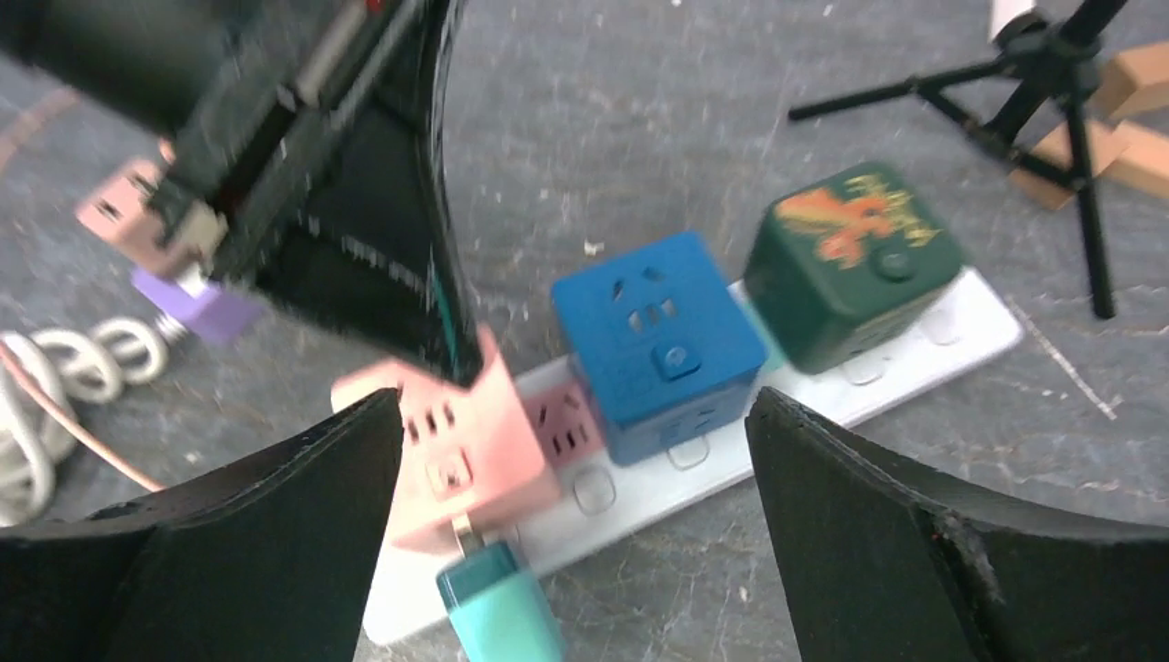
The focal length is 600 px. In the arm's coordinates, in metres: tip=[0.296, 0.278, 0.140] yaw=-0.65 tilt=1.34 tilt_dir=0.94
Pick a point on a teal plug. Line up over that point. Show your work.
Teal plug: at (501, 617)
Where the gripper would land: (595, 485)
Offset right in the image ≈ -0.028 m
Offset up in the image ≈ -0.049 m
Image right, in the arm's axes = (cos(yaw), sin(yaw)) = (cos(-0.65), sin(-0.65)) = (0.796, -0.605)
Image up, in the arm's axes = (-sin(yaw), cos(yaw)) = (0.605, 0.796)
Move = offset right × image right + offset up × image up = -0.028 × (0.796, -0.605) + (-0.049) × (0.605, 0.796) = (-0.052, -0.022) m
Target = tip + move = (0.296, 0.278) + (-0.052, -0.022) = (0.244, 0.256) m
Distance to move = √((-0.052)² + (-0.022)²) = 0.056 m
Lined up before moving (within 0.02 m)? 0.056 ≥ 0.02, so no
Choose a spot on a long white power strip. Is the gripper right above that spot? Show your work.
Long white power strip: at (619, 497)
Where the gripper would land: (595, 485)
Offset right in the image ≈ 0.009 m
Offset up in the image ≈ -0.004 m
Image right, in the arm's axes = (cos(yaw), sin(yaw)) = (cos(-0.65), sin(-0.65)) = (0.796, -0.605)
Image up, in the arm's axes = (-sin(yaw), cos(yaw)) = (0.605, 0.796)
Move = offset right × image right + offset up × image up = 0.009 × (0.796, -0.605) + (-0.004) × (0.605, 0.796) = (0.005, -0.009) m
Target = tip + move = (0.296, 0.278) + (0.005, -0.009) = (0.301, 0.269) m
Distance to move = √(0.005² + (-0.009)²) = 0.010 m
Lined up (within 0.02 m)? 0.010 < 0.02, so yes
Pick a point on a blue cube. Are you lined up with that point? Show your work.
Blue cube: at (667, 345)
Where the gripper would land: (595, 485)
Offset right in the image ≈ 0.027 m
Offset up in the image ≈ 0.033 m
Image right, in the arm's axes = (cos(yaw), sin(yaw)) = (cos(-0.65), sin(-0.65)) = (0.796, -0.605)
Image up, in the arm's axes = (-sin(yaw), cos(yaw)) = (0.605, 0.796)
Move = offset right × image right + offset up × image up = 0.027 × (0.796, -0.605) + 0.033 × (0.605, 0.796) = (0.041, 0.010) m
Target = tip + move = (0.296, 0.278) + (0.041, 0.010) = (0.337, 0.288) m
Distance to move = √(0.041² + 0.010²) = 0.042 m
Lined up (within 0.02 m)? 0.042 ≥ 0.02, so no
